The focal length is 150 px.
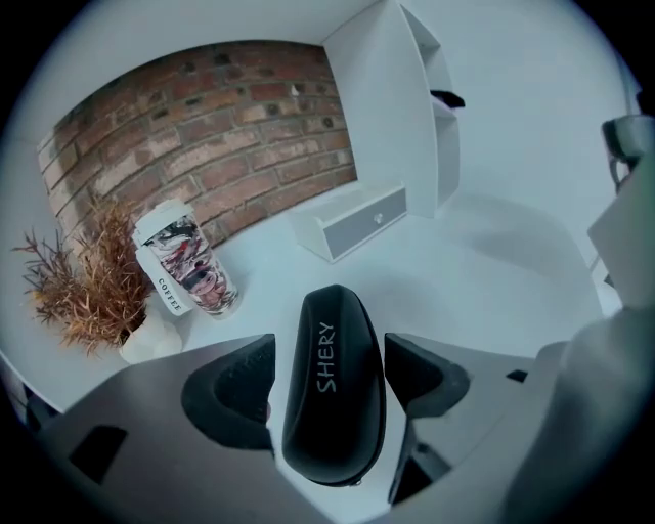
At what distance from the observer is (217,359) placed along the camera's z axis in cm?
6.1

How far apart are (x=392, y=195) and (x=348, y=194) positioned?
10.1cm

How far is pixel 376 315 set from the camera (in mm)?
172

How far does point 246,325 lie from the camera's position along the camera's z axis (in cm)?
19.7

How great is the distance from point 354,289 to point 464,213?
33.9 cm

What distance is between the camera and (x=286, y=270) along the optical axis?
279 millimetres

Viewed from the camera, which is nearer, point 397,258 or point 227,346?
point 227,346

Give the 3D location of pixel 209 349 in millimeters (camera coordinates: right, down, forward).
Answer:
(-70, 52, 69)

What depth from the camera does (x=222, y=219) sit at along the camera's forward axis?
1.022 ft

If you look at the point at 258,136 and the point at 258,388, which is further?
the point at 258,136

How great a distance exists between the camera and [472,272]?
0.18 metres

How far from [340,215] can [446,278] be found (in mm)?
186

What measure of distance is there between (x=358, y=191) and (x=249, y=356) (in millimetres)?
371

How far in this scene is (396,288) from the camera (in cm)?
19.6

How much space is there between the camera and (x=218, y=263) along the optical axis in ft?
0.67

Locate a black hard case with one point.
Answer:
(333, 431)

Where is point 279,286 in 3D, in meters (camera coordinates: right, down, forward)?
(-0.084, 0.044, 0.249)

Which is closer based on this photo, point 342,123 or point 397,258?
point 397,258
